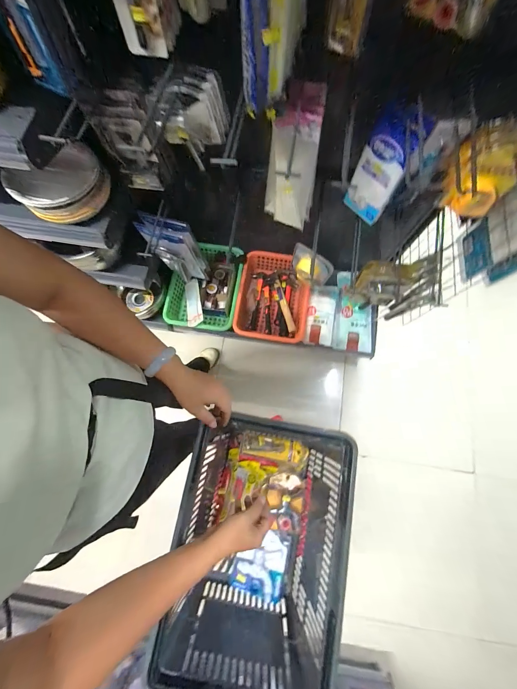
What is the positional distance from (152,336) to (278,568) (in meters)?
0.631

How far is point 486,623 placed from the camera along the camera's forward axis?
90.7 cm

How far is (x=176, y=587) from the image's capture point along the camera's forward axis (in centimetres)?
35.2

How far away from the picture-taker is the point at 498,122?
45.0 centimetres

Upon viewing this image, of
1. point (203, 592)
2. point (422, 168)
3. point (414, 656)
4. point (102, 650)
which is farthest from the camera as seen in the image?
point (414, 656)

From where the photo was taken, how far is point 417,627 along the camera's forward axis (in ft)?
3.113

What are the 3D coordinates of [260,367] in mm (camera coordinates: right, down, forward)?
(9, 108, 1249)

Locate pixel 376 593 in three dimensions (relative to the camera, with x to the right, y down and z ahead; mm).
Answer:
(471, 997, 1063)

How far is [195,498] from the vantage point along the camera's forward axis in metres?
0.537

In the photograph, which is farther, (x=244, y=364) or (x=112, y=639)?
(x=244, y=364)

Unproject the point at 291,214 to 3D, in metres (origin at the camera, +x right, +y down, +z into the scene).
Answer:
(0.089, -0.345, 0.705)

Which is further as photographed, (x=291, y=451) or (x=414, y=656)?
(x=414, y=656)

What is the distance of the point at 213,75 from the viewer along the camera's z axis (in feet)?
1.559

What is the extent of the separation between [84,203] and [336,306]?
885mm

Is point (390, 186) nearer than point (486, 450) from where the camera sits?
Yes

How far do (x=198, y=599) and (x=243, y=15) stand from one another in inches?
41.42

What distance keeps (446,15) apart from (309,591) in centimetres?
109.0

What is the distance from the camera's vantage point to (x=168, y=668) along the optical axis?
456 mm

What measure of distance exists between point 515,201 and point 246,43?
0.617 metres

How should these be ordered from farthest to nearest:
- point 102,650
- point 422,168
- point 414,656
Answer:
point 414,656, point 422,168, point 102,650

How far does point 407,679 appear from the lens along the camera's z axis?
2.850 feet

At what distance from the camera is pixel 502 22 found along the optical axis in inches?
13.69

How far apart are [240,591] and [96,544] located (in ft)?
1.262
